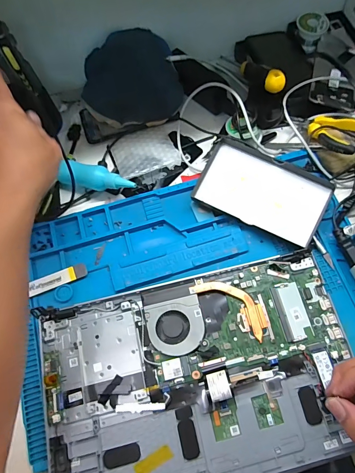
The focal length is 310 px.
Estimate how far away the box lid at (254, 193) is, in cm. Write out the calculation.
Edge pixels: (204, 167), (322, 219)
True size ≈ 18.3 cm
Size in pixels = √((322 − 204)² + (219 − 167)²) = 129 px
Distance from the camera = focal length × true size ÷ size in pixels = 310 × 18.3 ÷ 129 = 44.0 cm
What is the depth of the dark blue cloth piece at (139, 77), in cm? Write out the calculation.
Edge pixels: (82, 93), (184, 93)
True size ≈ 16.4 cm
Size in pixels = 184 − 82 = 102 px
Distance from the camera = focal length × true size ÷ size in pixels = 310 × 16.4 ÷ 102 = 49.8 cm
